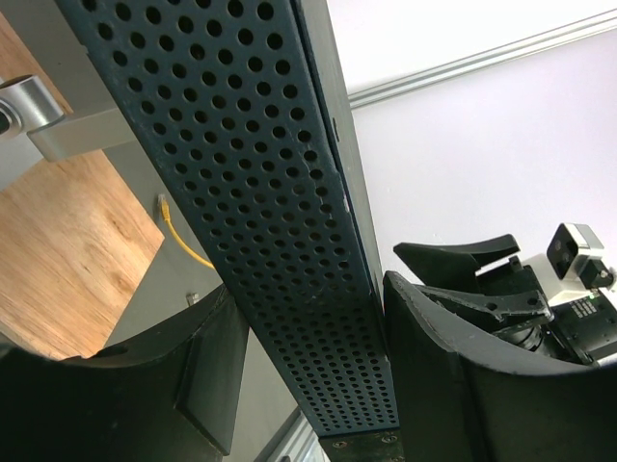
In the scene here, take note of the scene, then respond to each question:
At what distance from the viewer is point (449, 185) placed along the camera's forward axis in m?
0.896

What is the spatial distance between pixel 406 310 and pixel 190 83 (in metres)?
0.079

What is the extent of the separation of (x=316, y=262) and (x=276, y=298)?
0.066ft

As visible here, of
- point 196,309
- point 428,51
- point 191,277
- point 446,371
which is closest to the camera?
point 446,371

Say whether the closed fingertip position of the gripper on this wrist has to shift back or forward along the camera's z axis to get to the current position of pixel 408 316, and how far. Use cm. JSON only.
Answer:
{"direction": "back", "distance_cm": 4.6}

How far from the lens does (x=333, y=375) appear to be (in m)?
0.142

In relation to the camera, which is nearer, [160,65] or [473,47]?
[160,65]

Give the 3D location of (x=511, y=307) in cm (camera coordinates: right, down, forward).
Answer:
(17.0, 6.5, 32.0)

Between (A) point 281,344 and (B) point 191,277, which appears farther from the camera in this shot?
(B) point 191,277

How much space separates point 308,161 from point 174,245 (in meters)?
0.514

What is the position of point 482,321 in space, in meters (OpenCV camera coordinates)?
(0.148, 0.079, 0.327)

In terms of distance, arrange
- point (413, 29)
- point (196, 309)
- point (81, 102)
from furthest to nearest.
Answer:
point (413, 29) > point (81, 102) > point (196, 309)

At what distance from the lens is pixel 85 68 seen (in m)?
0.464

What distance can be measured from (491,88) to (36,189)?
3.003 feet

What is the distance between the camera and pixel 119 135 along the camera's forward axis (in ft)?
0.998

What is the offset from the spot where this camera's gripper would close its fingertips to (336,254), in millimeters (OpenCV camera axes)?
(6, -13, -46)

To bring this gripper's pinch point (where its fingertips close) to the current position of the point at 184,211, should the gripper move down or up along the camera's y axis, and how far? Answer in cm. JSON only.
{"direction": "up", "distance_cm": 2.4}

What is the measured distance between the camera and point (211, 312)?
101 millimetres

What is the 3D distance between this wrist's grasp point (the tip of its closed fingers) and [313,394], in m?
0.047

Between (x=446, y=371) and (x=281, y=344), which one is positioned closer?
(x=446, y=371)

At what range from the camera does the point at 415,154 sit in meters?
0.919

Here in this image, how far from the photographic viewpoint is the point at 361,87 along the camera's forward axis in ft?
3.020

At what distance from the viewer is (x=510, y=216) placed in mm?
859

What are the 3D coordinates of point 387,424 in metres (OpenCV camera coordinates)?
(0.033, 0.087, 0.168)

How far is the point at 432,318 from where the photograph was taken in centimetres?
9.5

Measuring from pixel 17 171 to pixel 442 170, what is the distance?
2.666 ft

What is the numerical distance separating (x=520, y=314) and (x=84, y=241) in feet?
1.394
